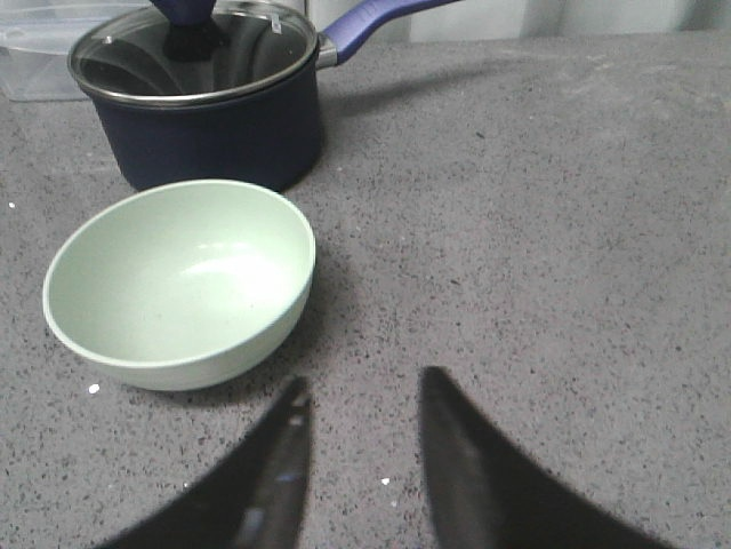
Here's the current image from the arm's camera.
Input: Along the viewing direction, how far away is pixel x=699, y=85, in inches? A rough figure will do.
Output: roughly 21 in
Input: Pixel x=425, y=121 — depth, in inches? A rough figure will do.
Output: roughly 19 in
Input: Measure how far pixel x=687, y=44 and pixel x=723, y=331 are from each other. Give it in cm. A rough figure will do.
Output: roughly 40 cm
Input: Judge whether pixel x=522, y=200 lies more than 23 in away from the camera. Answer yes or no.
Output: no
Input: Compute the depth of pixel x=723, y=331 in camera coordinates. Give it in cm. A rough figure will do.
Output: roughly 32 cm
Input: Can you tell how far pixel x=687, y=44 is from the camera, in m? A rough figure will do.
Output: roughly 0.58 m
